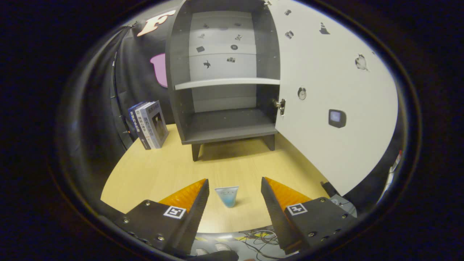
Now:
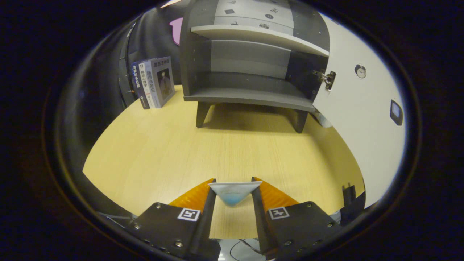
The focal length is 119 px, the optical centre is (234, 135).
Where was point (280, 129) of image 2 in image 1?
[257, 150]
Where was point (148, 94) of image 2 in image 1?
[147, 137]
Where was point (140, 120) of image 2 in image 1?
[144, 159]
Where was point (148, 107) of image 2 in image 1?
[149, 148]
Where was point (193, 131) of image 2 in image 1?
[191, 164]
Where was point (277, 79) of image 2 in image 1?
[249, 110]
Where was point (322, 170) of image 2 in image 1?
[298, 174]
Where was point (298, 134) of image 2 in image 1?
[272, 151]
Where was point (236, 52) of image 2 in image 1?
[211, 93]
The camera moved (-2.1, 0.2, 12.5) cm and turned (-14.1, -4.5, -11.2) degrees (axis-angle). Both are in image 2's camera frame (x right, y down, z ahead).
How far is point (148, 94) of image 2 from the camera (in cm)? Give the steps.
In image 1: (147, 137)
Lens distortion: too large to triangulate
Depth ≈ 37.6 cm
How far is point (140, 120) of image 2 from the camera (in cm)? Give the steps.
In image 1: (144, 159)
Lens distortion: too large to triangulate
Depth ≈ 37.2 cm
